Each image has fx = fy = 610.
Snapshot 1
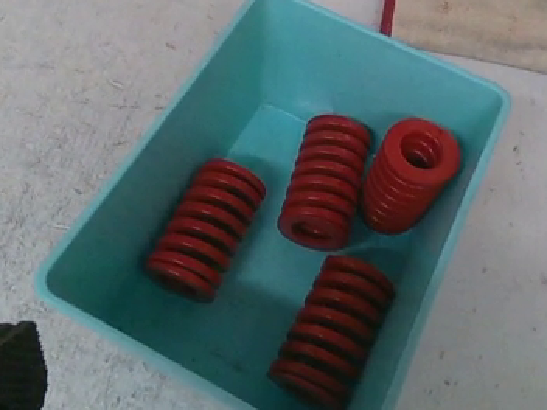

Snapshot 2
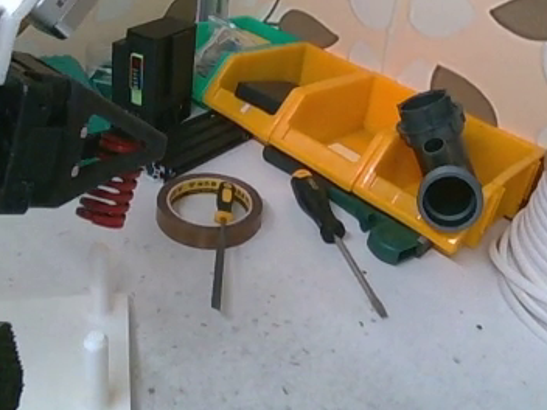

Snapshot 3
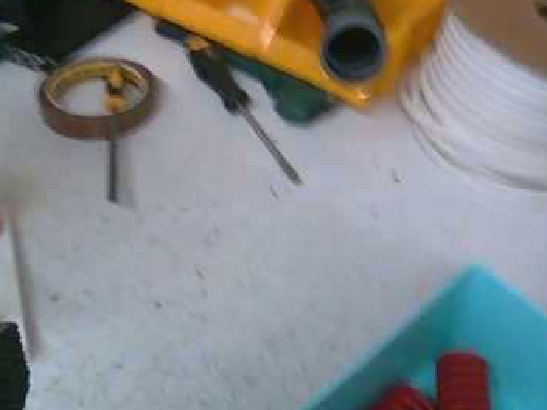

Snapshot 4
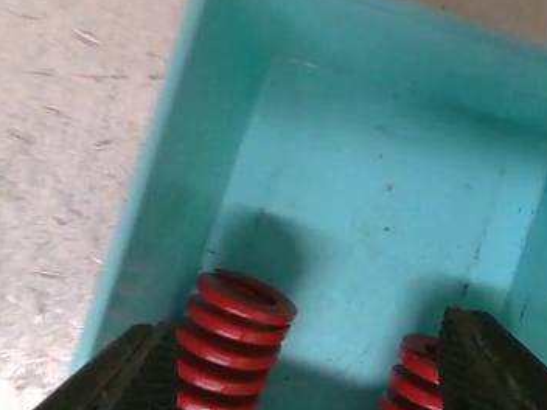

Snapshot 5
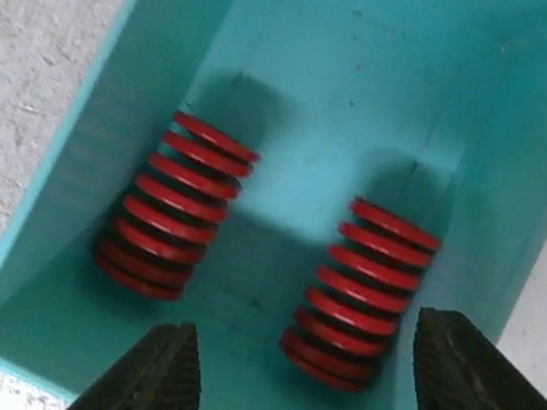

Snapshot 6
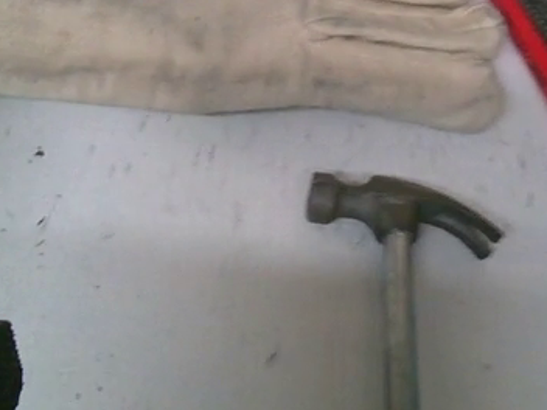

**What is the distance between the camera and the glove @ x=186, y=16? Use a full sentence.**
The scene depth at the glove @ x=186, y=16 is 0.230 meters.

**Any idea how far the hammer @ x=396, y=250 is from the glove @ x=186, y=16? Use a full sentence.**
The vector from the hammer @ x=396, y=250 to the glove @ x=186, y=16 has a length of 0.119 meters.

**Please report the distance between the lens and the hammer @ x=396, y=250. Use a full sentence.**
The picture puts the hammer @ x=396, y=250 at a depth of 0.199 meters.

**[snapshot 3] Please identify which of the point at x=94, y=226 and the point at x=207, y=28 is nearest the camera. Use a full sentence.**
In the depth comparison of the point at x=94, y=226 and the point at x=207, y=28, the closer one is the point at x=94, y=226.

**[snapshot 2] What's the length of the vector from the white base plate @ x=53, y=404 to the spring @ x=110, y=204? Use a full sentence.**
The segment joining the white base plate @ x=53, y=404 and the spring @ x=110, y=204 has a length of 0.142 meters.

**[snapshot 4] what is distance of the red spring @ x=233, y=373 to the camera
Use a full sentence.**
The z-distance from the camera to the red spring @ x=233, y=373 is 0.162 meters.

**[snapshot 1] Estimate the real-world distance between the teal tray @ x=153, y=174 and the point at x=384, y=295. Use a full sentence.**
The direct distance between the teal tray @ x=153, y=174 and the point at x=384, y=295 works out to 0.097 meters.

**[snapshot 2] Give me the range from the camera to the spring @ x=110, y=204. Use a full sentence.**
The estimated depth of the spring @ x=110, y=204 from the camera is 0.331 meters.

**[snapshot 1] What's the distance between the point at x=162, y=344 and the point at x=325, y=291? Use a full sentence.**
The direct distance between the point at x=162, y=344 and the point at x=325, y=291 works out to 0.066 meters.

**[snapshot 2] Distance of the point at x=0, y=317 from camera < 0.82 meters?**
Yes

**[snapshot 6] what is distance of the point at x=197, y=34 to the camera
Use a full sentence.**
The distance from the camera to the point at x=197, y=34 is 0.226 meters.

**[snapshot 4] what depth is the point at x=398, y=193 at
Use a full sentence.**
The point at x=398, y=193 appears at a camera distance of 0.182 meters.

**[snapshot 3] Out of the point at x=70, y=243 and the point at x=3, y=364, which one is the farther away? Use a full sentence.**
Out of the point at x=70, y=243 and the point at x=3, y=364, the one further from the camera is the point at x=70, y=243.

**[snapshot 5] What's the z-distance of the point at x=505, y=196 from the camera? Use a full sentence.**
In camera coordinates, the point at x=505, y=196 has a depth of 0.162 meters.

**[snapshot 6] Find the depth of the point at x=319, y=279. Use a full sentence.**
In camera coordinates, the point at x=319, y=279 has a depth of 0.202 meters.

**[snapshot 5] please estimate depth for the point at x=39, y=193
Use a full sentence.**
The point at x=39, y=193 lies at roughly 0.135 meters from the camera.

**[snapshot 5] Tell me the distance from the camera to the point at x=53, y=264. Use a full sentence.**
The point at x=53, y=264 lies at roughly 0.163 meters from the camera.

